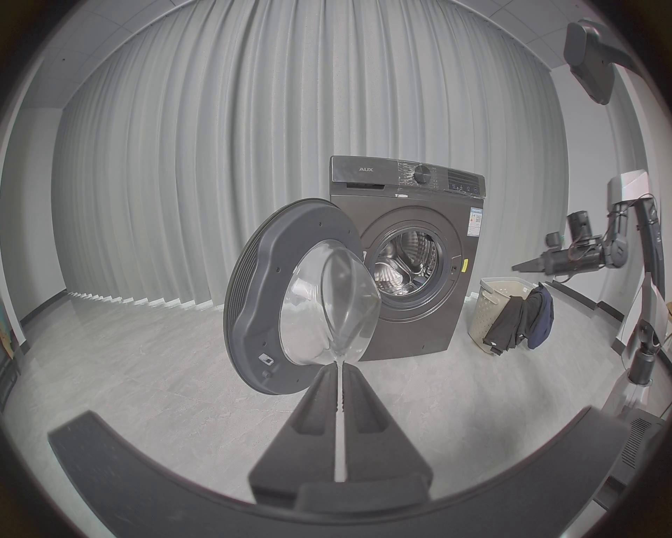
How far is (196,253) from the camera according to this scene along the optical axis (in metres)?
1.083

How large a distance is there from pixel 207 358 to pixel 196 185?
1.015 m

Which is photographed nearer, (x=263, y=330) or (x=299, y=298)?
(x=263, y=330)

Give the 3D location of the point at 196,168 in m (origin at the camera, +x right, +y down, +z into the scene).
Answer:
(-0.867, -0.628, 0.876)

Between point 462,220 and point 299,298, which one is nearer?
point 299,298

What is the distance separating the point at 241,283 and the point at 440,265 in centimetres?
70.3

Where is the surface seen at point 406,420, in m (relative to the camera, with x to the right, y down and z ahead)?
(0.258, 0.550, 0.516)

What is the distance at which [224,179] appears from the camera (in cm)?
90.7

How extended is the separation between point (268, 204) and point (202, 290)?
2.683ft

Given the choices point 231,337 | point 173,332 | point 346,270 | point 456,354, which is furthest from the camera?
point 173,332

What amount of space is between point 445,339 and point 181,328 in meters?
1.564

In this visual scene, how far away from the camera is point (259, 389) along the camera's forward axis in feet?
0.938

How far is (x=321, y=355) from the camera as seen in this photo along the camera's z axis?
31.3 centimetres

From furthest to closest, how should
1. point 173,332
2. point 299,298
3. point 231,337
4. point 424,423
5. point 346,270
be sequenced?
point 173,332 > point 424,423 > point 346,270 > point 299,298 > point 231,337

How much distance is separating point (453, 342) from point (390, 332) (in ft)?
1.589

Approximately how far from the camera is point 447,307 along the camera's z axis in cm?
71.2

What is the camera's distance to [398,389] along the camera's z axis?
650 mm

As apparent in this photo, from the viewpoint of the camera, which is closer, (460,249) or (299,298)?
(299,298)

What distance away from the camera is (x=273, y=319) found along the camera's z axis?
0.285 metres

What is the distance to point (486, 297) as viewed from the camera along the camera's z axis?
77.9cm

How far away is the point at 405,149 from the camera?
97.7cm

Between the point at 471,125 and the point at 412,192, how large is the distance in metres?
1.090

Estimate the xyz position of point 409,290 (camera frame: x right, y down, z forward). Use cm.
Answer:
(33.7, 9.8, 79.2)
